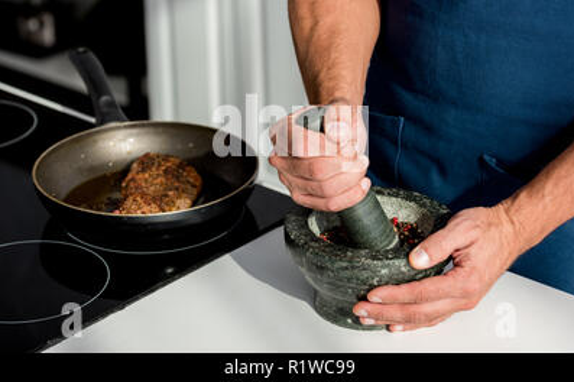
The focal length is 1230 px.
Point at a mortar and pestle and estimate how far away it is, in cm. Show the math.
Location: (363, 243)
Edge pixels: (326, 319), (383, 188)
Span in pixels = sqrt((383 - 326)^2 + (319 - 188)^2) = 143 px
Physical span ≈ 13.1 cm
Distance = focal length * physical span / span in pixels = 1230 * 13.1 / 143 = 112.7 cm
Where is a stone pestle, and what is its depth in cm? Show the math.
Location: (363, 211)
Edge pixels: (307, 110), (382, 249)
Span in pixels = sqrt((382 - 307)^2 + (249 - 110)^2) = 158 px
Physical span ≈ 14.5 cm
Distance = focal length * physical span / span in pixels = 1230 * 14.5 / 158 = 112.9 cm
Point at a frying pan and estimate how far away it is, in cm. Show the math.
Location: (127, 149)
Edge pixels: (46, 149), (252, 187)
Span in pixels = sqrt((252 - 46)^2 + (187 - 149)^2) = 209 px
Physical span ≈ 23.8 cm
Distance = focal length * physical span / span in pixels = 1230 * 23.8 / 209 = 140.1 cm
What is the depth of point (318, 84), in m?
1.363
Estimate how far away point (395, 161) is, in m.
1.455
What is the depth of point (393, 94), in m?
1.429
